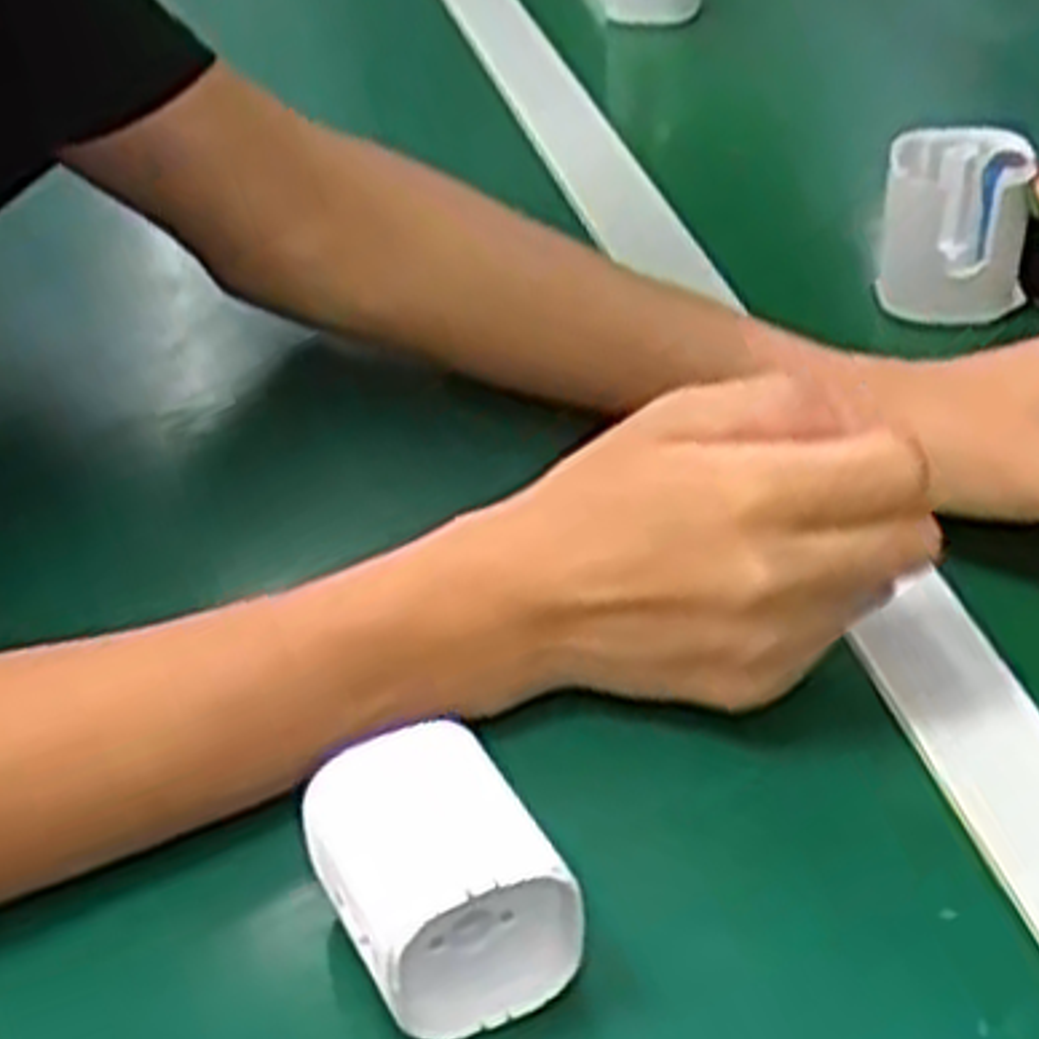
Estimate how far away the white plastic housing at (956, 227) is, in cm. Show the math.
Opposite edges: (956, 125), (956, 328)
True size: about 8.2 cm
Size in pixels = 328 - 125 = 203 px
Focal length: about 1760 px
Distance from the camera = focal length * true size / size in pixels = 1760 * 8.2 / 203 = 71.1 cm
